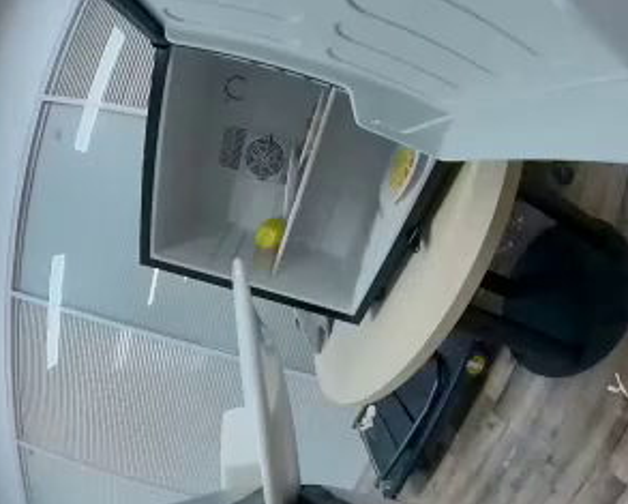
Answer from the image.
Report the depth value at the plate seen at (260, 399). Measure in feet. Just the number. 0.3
Pick the farther one: the spot at pixel (577, 344) or the spot at pixel (103, 490). spot at pixel (103, 490)
How far is the spot at pixel (371, 397) from me, looking through this camera? Measure in feet. Just the number. 1.8
From where this photo was taken, how far away is the spot at pixel (13, 247)? Measure in feet. Just the number. 4.7
Give me the direct distance from the spot at pixel (73, 138) to the plate seen at (260, 399). Measure in feet. Just the number. 6.5
Checking: how far is the spot at pixel (371, 397) from the spot at pixel (103, 490)? Measure in feet. Just the number. 7.5
